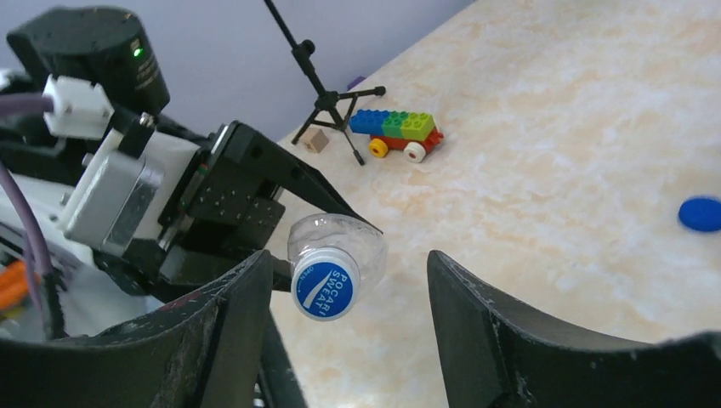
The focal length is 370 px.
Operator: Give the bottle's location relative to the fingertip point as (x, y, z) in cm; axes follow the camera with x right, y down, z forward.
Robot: (-1.3, 0.1, 1.3)
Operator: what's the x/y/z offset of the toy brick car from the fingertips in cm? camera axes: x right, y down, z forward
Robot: (5.8, -11.9, 33.6)
